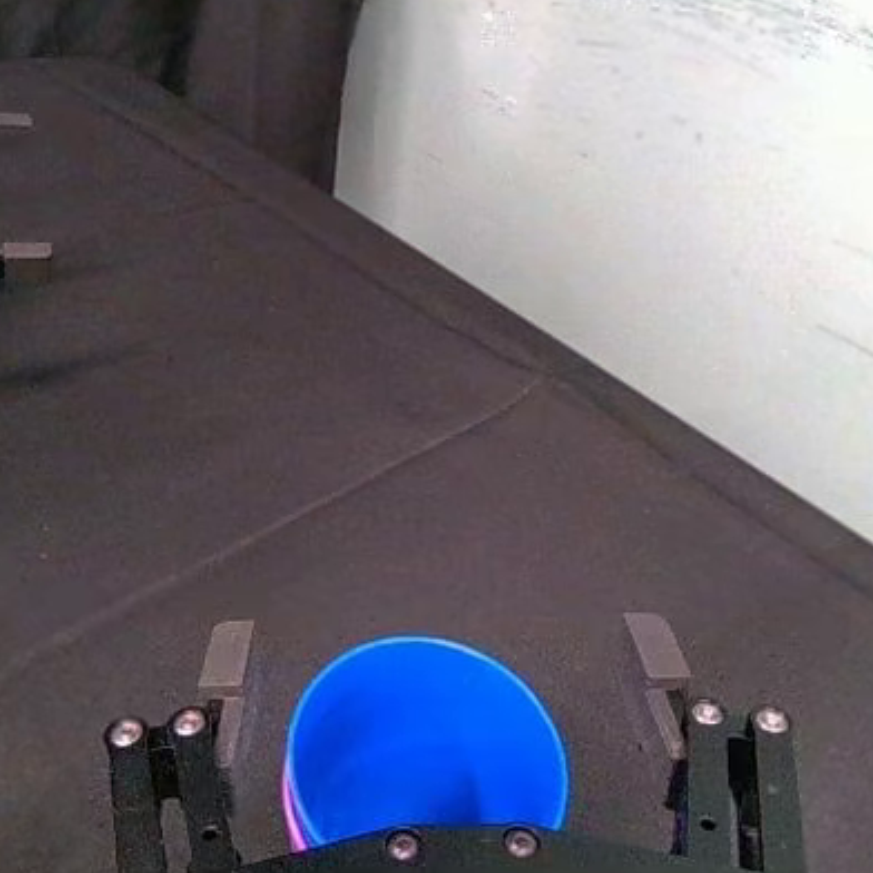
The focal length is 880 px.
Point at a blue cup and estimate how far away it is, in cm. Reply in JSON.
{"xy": [415, 731], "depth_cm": 23.9}
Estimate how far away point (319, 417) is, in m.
0.431
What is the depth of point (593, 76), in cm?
74.1
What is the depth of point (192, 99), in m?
0.876
